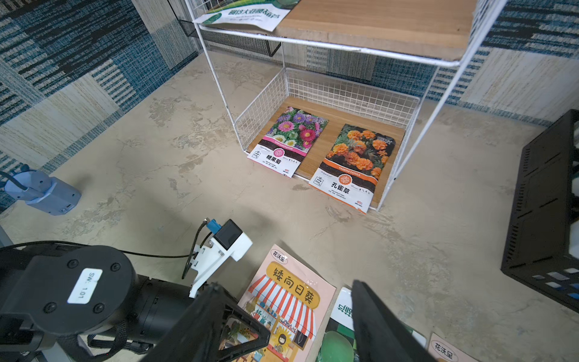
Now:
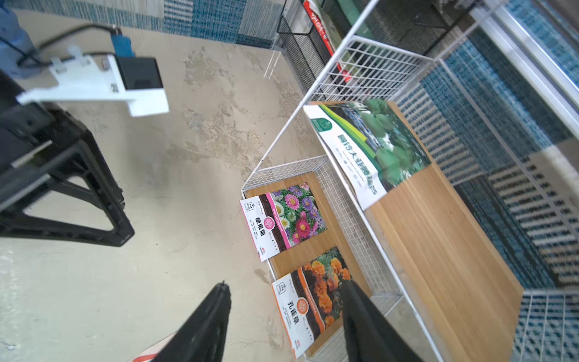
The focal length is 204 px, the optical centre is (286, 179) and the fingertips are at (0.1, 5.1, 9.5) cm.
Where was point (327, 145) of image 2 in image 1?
[223, 22]
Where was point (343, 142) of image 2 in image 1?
[234, 13]
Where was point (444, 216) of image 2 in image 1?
out of view
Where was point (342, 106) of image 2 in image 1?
[226, 0]
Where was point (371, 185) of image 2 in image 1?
[271, 15]
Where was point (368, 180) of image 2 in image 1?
[266, 13]
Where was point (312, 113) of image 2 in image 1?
[201, 20]
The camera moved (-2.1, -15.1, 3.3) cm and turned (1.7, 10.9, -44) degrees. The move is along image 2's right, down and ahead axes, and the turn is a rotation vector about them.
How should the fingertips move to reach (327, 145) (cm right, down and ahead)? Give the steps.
Same point in image 1: (223, 22)
Lens distortion: small
With the camera's turn undone = (223, 22) rotated by (-1.7, -10.9, 44) degrees = (312, 15)
Parallax in y = 15 - 145 = -130 px
Pixels from centre = 15 - 179 = -164 px
Depth = (focal length * move down - pixels from centre * move ahead) / parallax = (204 * (-15.1) - (-164) * 3.3) / (-130) = (-3080.4 - (-541.2)) / (-130) = -2539.2 / (-130) = 19.5 cm
Right of the camera ≈ 4.0 cm
Down from the camera ≈ -3.0 cm
Offset = (right, down, depth) - fingertips = (4.0, -3.0, 19.5) - (0.1, 5.1, 9.5) = (3.9, -8.1, 10.0) cm
Between the fingers? no
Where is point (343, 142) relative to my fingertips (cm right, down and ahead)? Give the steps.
Same point in image 1: (234, 13)
Lens distortion: small
With the camera's turn undone = (234, 13) rotated by (-1.7, -10.9, 44) degrees = (326, 18)
Parallax in y = 18 - 142 = -124 px
Pixels from centre = 18 - 179 = -161 px
Depth = (focal length * move down - pixels from centre * move ahead) / parallax = (204 * (-15.1) - (-161) * 3.3) / (-124) = (-3080.4 - (-531.3)) / (-124) = -2549.1 / (-124) = 20.6 cm
Right of the camera ≈ 5.8 cm
Down from the camera ≈ -3.4 cm
Offset = (right, down, depth) - fingertips = (5.8, -3.4, 20.6) - (0.1, 5.1, 9.5) = (5.7, -8.5, 11.1) cm
Between the fingers? no
